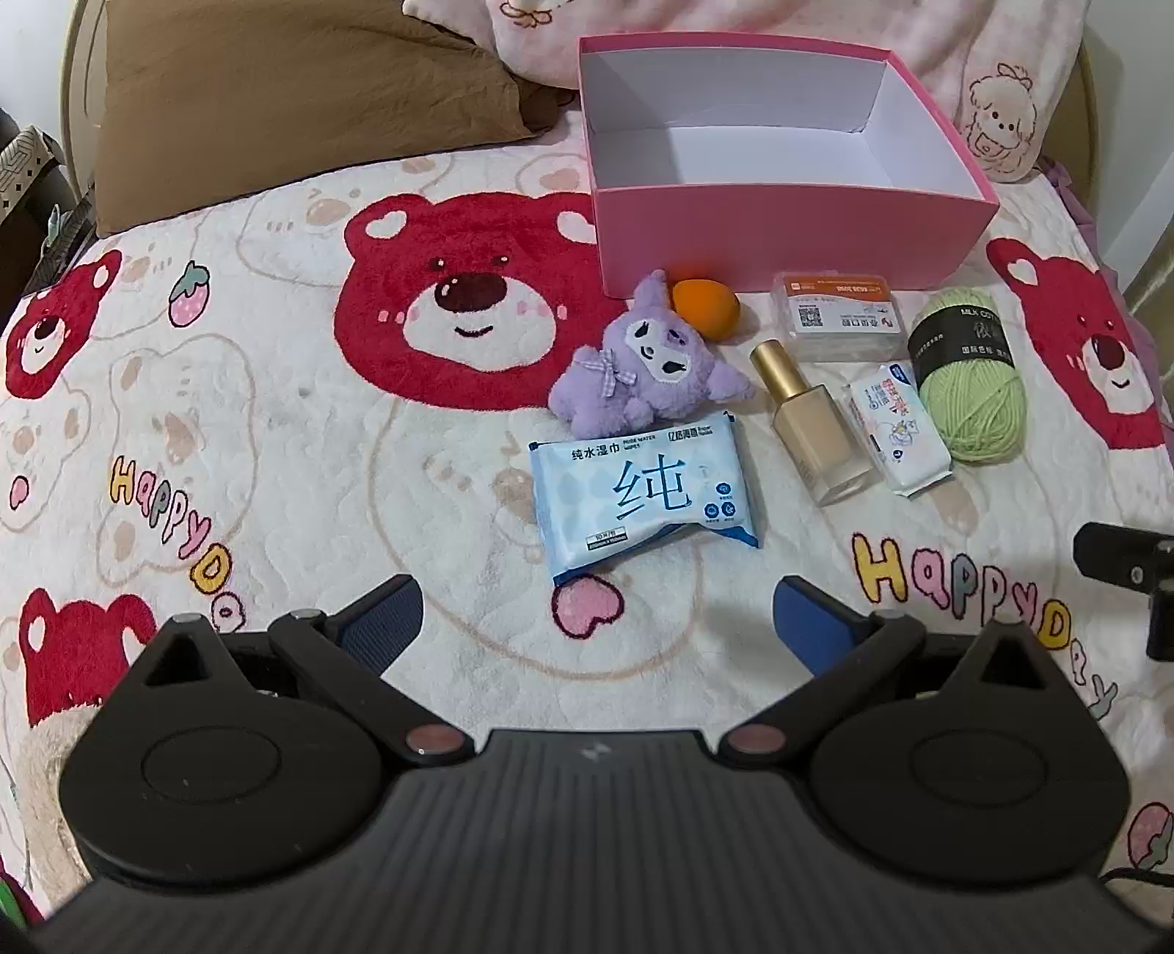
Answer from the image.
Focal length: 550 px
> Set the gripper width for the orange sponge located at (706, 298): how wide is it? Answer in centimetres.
5.0 centimetres
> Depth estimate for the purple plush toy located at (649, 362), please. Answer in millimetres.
321 millimetres
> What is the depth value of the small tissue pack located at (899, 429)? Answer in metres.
0.309 metres
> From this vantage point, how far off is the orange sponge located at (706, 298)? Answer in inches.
13.6 inches
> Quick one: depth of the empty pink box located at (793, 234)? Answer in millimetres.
317 millimetres
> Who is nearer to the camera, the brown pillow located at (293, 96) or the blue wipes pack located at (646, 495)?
the blue wipes pack
